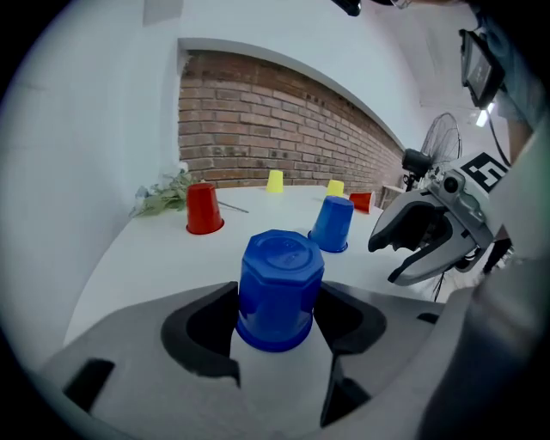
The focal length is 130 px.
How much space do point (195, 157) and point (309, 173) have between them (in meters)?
0.739

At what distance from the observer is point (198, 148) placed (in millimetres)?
529

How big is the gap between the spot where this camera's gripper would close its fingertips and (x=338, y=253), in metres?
0.124

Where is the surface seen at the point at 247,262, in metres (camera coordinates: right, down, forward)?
(-0.013, 0.022, 0.063)

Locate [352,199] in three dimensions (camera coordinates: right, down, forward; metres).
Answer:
(0.263, -0.066, 0.396)

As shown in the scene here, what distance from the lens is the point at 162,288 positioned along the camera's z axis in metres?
0.110

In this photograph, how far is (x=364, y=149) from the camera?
1085 mm

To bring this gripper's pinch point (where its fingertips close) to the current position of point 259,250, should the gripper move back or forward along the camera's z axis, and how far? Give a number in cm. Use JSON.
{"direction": "back", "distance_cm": 4.1}

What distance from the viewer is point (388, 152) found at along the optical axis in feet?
4.517

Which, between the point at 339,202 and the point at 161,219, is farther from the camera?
the point at 161,219

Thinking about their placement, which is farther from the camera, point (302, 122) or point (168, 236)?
point (302, 122)

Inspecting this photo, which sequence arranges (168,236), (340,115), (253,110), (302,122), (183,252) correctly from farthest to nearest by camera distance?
1. (340,115)
2. (302,122)
3. (253,110)
4. (168,236)
5. (183,252)

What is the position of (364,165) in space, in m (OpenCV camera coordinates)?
(0.989, -0.594, 1.194)

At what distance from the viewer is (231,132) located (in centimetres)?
56.7

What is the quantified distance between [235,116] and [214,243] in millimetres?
665

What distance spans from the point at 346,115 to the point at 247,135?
2.868ft

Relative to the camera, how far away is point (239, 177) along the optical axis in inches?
27.09

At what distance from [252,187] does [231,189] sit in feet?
0.288

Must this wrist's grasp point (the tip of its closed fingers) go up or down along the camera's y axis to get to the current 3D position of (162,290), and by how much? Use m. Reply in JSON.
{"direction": "down", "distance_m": 0.027}

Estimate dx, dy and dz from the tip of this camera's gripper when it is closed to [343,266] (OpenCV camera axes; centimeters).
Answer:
(9.0, 1.5, 5.7)

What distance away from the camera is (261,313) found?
0.198ft

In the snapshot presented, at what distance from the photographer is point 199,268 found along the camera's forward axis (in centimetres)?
14.6

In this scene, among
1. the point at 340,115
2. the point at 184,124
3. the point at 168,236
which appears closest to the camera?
the point at 168,236

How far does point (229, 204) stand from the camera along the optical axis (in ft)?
1.123

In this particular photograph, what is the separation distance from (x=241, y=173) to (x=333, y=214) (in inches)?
24.56

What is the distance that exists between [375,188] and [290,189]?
5.661 ft

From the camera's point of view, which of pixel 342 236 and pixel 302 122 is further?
pixel 302 122
